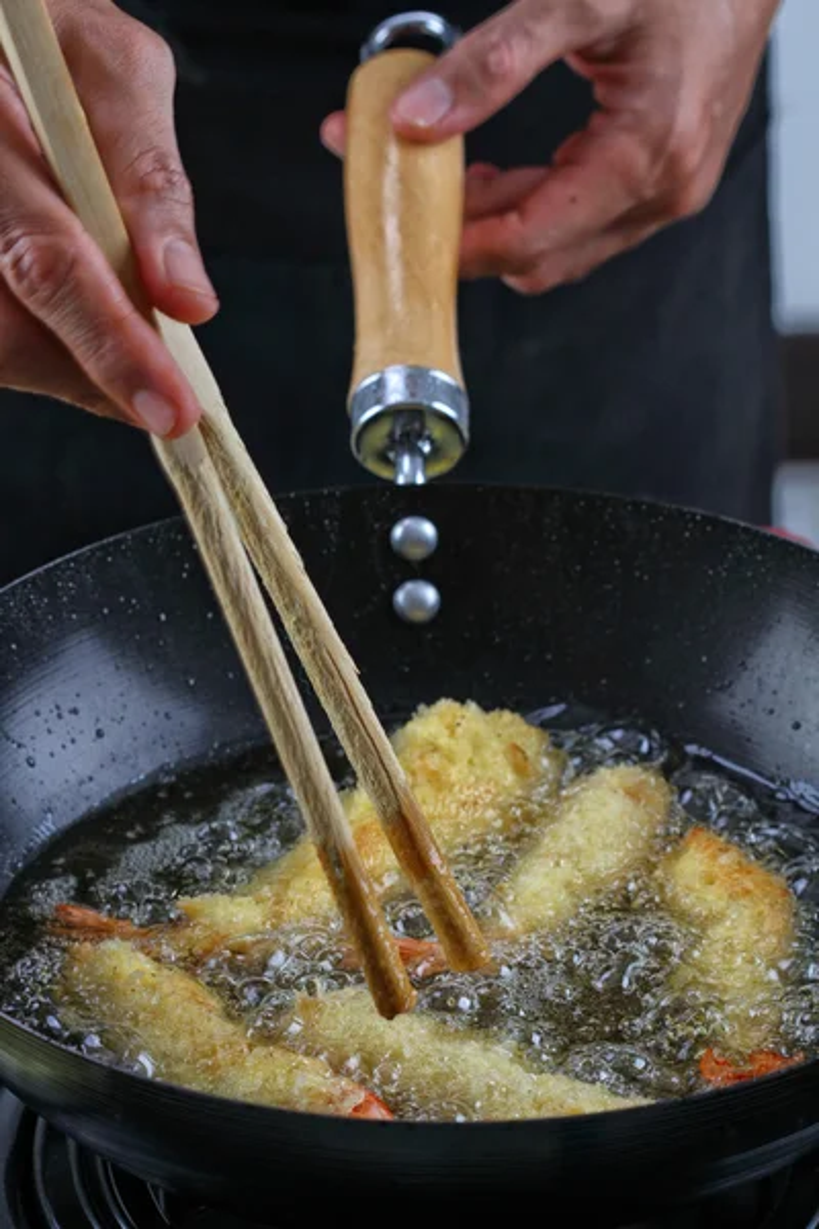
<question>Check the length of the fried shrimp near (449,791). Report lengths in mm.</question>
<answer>140 millimeters</answer>
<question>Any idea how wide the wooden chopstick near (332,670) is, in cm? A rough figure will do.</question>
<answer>1 centimeter</answer>
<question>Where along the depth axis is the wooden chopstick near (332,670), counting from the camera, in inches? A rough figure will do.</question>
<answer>23 inches</answer>
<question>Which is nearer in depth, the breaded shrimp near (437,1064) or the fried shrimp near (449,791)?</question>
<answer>The breaded shrimp</answer>
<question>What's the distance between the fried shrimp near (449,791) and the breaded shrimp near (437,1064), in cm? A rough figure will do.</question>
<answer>12 centimeters</answer>
